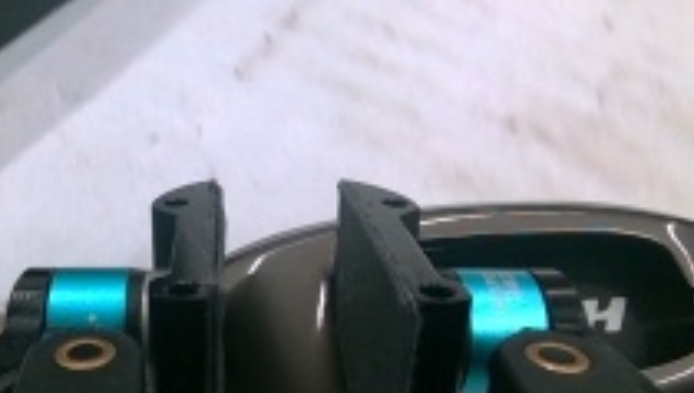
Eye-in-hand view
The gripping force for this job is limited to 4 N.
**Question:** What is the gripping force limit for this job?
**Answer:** 4 N

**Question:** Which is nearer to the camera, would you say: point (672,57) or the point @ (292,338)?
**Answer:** the point @ (292,338)

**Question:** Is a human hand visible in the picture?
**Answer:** No, none is visible.

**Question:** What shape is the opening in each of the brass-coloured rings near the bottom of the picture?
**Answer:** Round

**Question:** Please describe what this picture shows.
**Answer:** Two black gripper fingers with bright blue cylindrical parts behind them are positioned over a dark, glossy, rounded object resting on a whitish surface.

